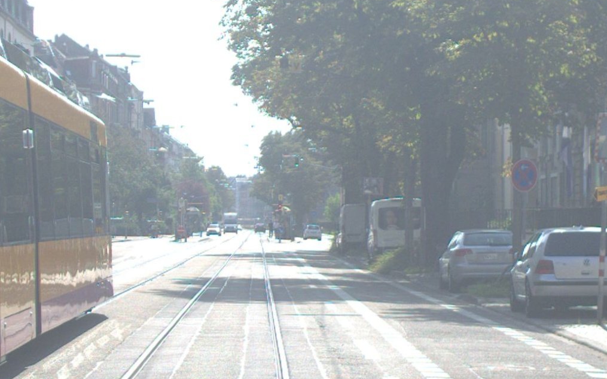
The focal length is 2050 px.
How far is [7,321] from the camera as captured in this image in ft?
54.7

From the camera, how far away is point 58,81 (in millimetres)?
21852

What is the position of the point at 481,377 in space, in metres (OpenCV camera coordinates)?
(1.73, 1.82, 19.99)

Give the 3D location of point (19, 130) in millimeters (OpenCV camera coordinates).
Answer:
(-2521, -522, 18142)

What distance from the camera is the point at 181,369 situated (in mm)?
19978

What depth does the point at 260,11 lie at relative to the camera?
213ft

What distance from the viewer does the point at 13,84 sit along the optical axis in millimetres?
18019

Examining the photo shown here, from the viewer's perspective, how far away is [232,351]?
2289cm

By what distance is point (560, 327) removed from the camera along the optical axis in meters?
30.3

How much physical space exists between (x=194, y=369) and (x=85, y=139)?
219 inches

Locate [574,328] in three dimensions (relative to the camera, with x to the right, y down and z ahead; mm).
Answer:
(3889, 1987, 29639)

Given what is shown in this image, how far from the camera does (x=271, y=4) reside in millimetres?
61117

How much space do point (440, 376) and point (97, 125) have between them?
7.66 m

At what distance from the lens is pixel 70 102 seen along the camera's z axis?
74.9 feet

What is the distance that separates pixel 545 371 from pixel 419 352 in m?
2.77
